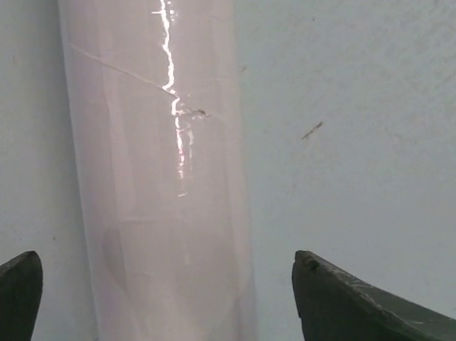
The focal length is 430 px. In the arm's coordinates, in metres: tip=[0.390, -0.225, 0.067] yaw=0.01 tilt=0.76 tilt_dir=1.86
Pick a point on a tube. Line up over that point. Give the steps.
Tube: at (161, 198)
Going straight down, the gripper lands at: (169, 258)
Gap right in the picture ≈ -0.002 m
Gap up in the picture ≈ 0.022 m
Picture right, in the arm's axes = (cos(yaw), sin(yaw)) = (cos(0.01), sin(0.01)) = (1.000, 0.010)
Picture up, in the arm's axes = (-sin(yaw), cos(yaw)) = (-0.010, 1.000)
Move = gap right * picture right + gap up * picture up = -0.002 * (1.000, 0.010) + 0.022 * (-0.010, 1.000) = (-0.002, 0.022) m
Goal = tip + move = (0.390, -0.225) + (-0.002, 0.022) = (0.388, -0.203) m
Length of the move = sqrt((-0.002)^2 + 0.022^2) = 0.022 m
Lined up before the move (within 0.02 m)? 0.022 >= 0.02, so no
